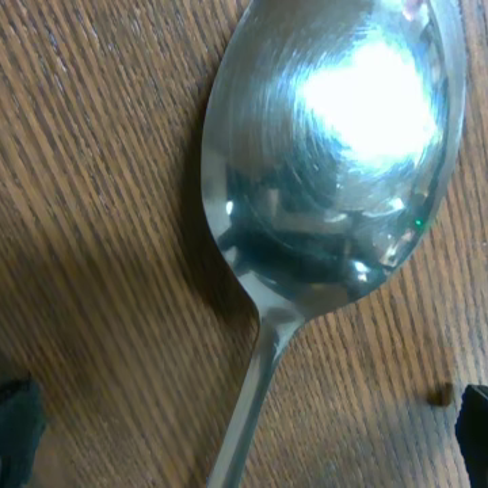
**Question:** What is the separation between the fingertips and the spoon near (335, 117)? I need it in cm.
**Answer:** 6.2

